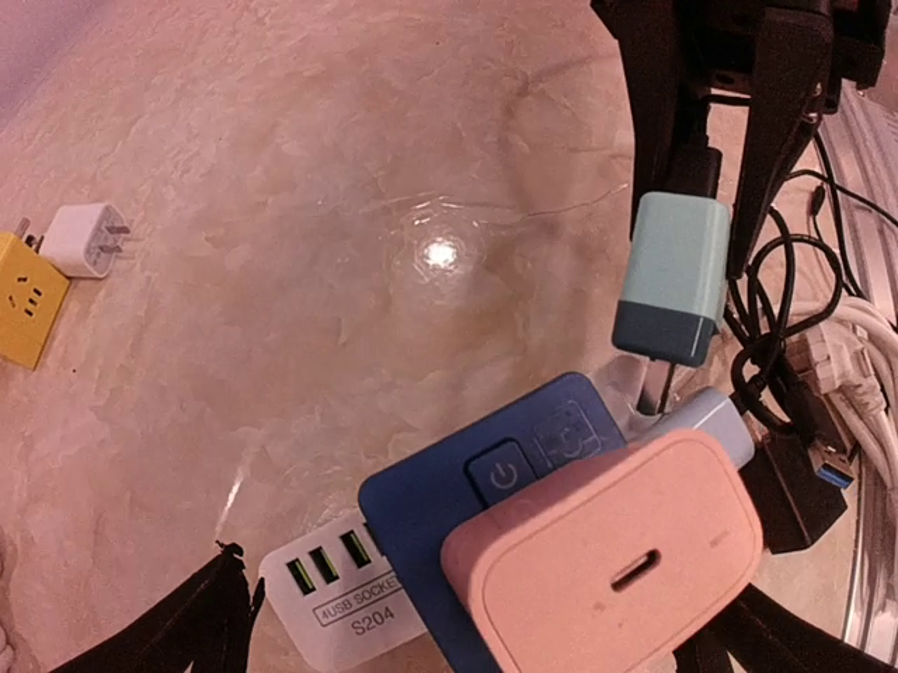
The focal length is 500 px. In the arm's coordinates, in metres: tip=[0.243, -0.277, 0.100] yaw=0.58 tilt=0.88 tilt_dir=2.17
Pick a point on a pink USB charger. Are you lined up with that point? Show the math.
Pink USB charger: pixel (604, 564)
Going straight down, the gripper lands at: (456, 582)
Gap right in the picture ≈ 0.022 m
Gap up in the picture ≈ 0.004 m
Picture right, in the arm's axes = (cos(yaw), sin(yaw)) = (cos(0.58), sin(0.58)) = (0.836, 0.548)
Picture up, in the arm's axes = (-sin(yaw), cos(yaw)) = (-0.548, 0.836)
Move = gap right * picture right + gap up * picture up = 0.022 * (0.836, 0.548) + 0.004 * (-0.548, 0.836) = (0.016, 0.015) m
New position = tip + move = (0.243, -0.277) + (0.016, 0.015) = (0.259, -0.262) m
Length of the move = sqrt(0.016^2 + 0.015^2) = 0.022 m
Lined up (within 0.02 m)? 0.022 >= 0.02, so no
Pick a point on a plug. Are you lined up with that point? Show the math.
Plug: pixel (82, 239)
Going straight down, the gripper lands at: (456, 582)
Gap right in the picture ≈ -0.204 m
Gap up in the picture ≈ 0.152 m
Picture right, in the arm's axes = (cos(yaw), sin(yaw)) = (cos(0.58), sin(0.58)) = (0.836, 0.548)
Picture up, in the arm's axes = (-sin(yaw), cos(yaw)) = (-0.548, 0.836)
Move = gap right * picture right + gap up * picture up = -0.204 * (0.836, 0.548) + 0.152 * (-0.548, 0.836) = (-0.254, 0.015) m
New position = tip + move = (0.243, -0.277) + (-0.254, 0.015) = (-0.011, -0.262) m
Length of the move = sqrt((-0.254)^2 + 0.015^2) = 0.254 m
Lined up (within 0.02 m)? 0.254 >= 0.02, so no
